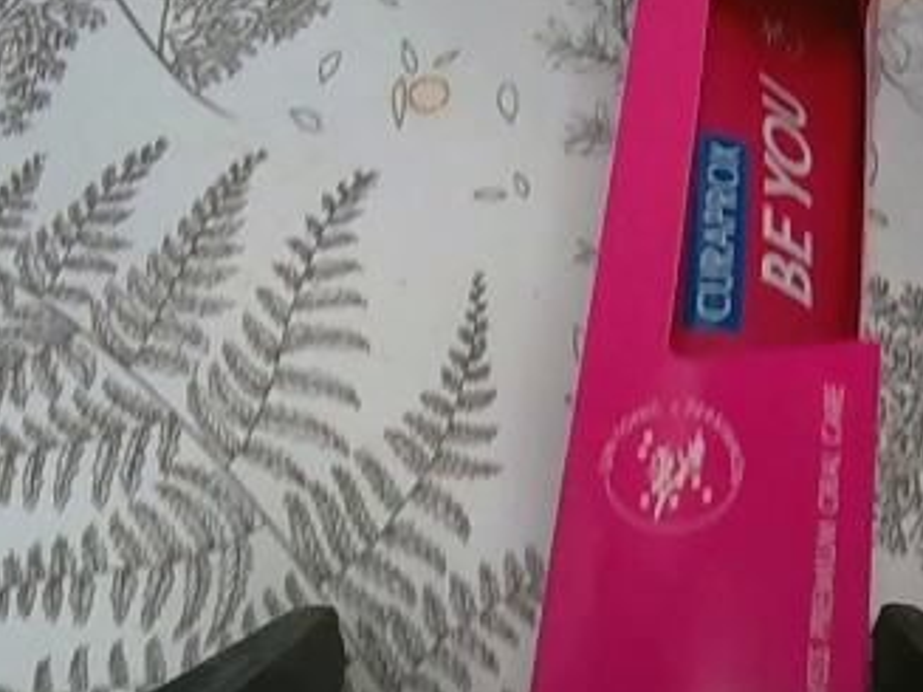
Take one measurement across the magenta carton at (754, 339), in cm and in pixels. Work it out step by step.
Physical span ~ 3.4 cm
Opposite edges: (589, 330), (877, 347)
Apparent span = sqrt((877 - 589)**2 + (347 - 330)**2) = 289 px
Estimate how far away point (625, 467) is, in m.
0.126
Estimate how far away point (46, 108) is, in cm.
19.3
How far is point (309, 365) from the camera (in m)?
0.172
